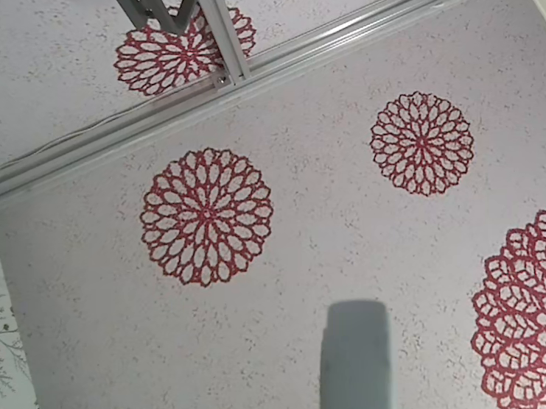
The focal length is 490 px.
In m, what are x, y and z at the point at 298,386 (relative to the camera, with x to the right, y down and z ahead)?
(0.043, 0.246, 0.733)

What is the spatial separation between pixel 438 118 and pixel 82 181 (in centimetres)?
57.6

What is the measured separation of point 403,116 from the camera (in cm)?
79.9

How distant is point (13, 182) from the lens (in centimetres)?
84.4

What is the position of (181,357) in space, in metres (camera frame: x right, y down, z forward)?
(-0.124, 0.208, 0.768)

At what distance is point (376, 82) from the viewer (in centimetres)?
81.9

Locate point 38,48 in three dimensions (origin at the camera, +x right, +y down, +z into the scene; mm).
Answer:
(-275, -180, 661)

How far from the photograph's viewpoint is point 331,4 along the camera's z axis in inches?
30.05

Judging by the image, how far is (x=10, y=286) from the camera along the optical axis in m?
0.834

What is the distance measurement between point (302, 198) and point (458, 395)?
14.33 inches

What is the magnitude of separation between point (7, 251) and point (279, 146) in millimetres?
433

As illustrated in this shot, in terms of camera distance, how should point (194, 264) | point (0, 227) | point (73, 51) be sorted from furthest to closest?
point (0, 227)
point (194, 264)
point (73, 51)

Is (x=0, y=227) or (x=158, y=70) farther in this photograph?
(x=0, y=227)

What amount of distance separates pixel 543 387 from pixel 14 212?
0.838 metres

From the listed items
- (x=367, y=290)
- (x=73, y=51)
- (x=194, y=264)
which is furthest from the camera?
(x=194, y=264)

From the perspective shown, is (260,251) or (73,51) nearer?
(73,51)

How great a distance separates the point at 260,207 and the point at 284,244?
68mm

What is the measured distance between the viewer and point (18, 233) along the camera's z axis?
846mm

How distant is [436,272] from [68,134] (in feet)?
1.982

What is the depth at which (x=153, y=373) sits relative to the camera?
0.769 meters

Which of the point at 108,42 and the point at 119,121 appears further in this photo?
the point at 119,121

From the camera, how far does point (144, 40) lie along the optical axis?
0.710 metres

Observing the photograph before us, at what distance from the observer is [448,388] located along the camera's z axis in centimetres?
69.8
